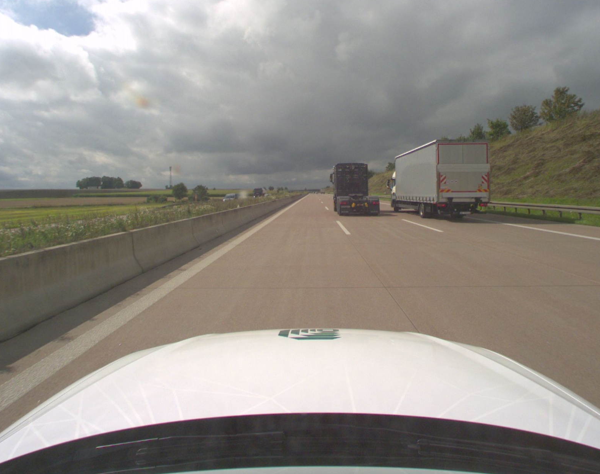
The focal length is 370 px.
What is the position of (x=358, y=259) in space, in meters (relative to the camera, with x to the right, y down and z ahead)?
(1.30, 0.47, 8.32)

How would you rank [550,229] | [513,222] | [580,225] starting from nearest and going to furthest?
1. [550,229]
2. [580,225]
3. [513,222]

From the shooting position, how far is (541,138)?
38.9 metres

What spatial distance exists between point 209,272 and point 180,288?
1.16 m

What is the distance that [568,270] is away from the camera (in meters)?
6.88

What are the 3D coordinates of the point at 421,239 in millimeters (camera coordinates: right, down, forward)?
(3796, 36, 11593)

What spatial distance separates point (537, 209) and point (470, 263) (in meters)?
20.1

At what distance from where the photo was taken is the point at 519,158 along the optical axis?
3805 cm

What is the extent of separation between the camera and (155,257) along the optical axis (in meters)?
7.99

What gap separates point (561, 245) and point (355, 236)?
18.8 feet

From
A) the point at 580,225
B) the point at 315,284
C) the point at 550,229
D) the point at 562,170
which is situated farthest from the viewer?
the point at 562,170

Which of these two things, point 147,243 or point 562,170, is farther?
point 562,170

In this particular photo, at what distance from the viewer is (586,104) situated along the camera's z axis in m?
42.7

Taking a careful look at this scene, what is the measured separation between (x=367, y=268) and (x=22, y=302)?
5427mm

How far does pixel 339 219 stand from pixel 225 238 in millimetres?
8371

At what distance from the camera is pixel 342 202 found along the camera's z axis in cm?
2165

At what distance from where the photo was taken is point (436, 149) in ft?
55.9

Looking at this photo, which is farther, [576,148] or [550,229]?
[576,148]

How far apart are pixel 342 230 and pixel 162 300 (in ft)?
31.9

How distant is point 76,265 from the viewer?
555 cm

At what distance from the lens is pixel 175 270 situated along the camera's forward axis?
24.7ft

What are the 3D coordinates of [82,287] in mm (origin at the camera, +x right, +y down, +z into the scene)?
(-3134, 695, 5519)

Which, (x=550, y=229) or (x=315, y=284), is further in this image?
(x=550, y=229)
